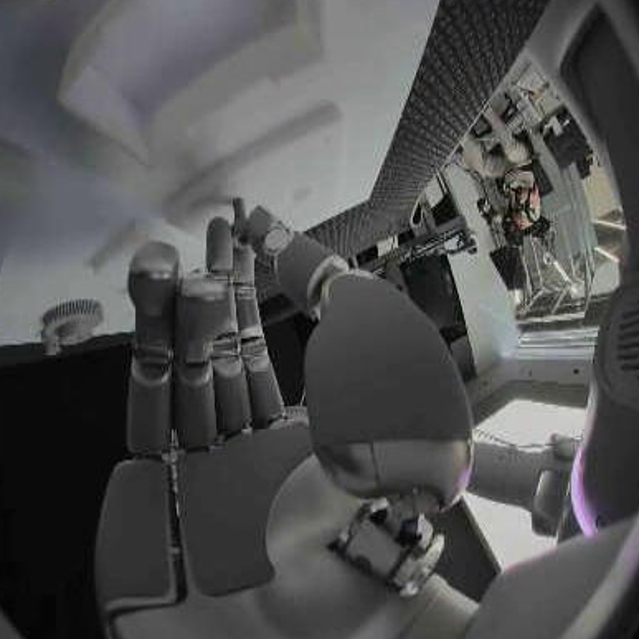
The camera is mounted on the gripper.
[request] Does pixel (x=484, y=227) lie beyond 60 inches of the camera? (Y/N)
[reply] Y
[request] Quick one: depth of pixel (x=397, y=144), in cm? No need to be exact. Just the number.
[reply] 17
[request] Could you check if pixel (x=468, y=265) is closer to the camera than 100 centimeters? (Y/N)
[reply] N
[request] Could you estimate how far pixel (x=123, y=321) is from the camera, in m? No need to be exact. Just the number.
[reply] 0.21
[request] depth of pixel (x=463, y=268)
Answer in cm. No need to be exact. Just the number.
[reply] 290
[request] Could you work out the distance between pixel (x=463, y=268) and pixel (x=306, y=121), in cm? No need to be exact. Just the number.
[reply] 355
